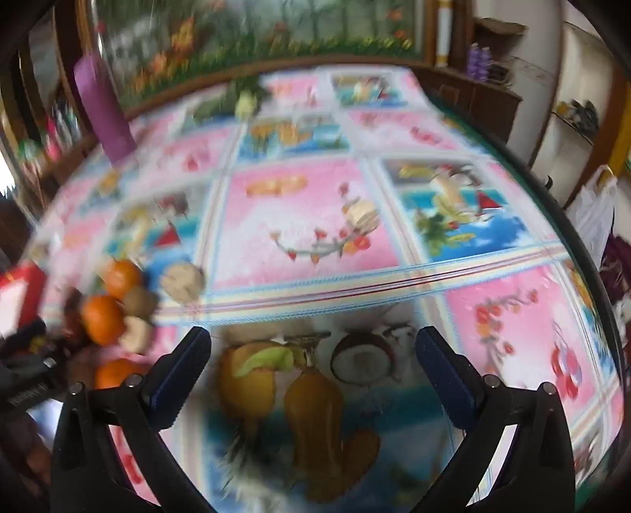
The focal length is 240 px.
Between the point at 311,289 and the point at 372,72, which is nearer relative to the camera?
the point at 311,289

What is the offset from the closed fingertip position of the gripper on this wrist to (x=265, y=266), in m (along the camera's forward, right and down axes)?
(0.026, -0.032, -0.032)

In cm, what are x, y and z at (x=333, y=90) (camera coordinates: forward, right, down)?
(35.8, 3.8, -30.6)

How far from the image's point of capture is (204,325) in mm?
133

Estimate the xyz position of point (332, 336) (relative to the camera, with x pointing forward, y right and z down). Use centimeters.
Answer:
(12.6, 1.1, 4.1)

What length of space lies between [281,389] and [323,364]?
25mm

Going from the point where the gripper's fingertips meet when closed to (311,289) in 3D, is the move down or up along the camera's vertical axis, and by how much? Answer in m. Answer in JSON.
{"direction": "up", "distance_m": 0.019}

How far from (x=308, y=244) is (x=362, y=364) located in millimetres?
86

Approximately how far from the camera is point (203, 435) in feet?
0.307

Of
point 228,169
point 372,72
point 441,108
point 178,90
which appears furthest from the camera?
point 178,90

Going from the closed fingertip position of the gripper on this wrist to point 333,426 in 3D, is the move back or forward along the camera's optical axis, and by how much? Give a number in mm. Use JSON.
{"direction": "back", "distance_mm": 32}

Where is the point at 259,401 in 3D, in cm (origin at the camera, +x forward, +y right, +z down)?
(10.6, -2.7, 7.2)

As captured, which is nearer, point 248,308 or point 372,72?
point 248,308

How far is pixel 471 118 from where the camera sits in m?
0.286

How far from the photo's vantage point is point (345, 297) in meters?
0.140

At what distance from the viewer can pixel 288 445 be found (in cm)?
9.2

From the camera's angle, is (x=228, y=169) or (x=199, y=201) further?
(x=228, y=169)

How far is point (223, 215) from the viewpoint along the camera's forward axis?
188 millimetres

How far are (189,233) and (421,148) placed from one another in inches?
10.13

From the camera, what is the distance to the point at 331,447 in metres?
0.090

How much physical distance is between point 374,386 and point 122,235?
0.831 ft

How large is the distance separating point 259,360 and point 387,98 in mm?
444

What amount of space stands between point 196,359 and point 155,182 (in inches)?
9.70

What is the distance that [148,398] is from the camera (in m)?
0.052

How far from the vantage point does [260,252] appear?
16.2 centimetres

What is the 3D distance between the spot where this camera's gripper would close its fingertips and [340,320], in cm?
1.5

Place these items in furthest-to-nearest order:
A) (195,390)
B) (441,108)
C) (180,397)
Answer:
1. (441,108)
2. (195,390)
3. (180,397)
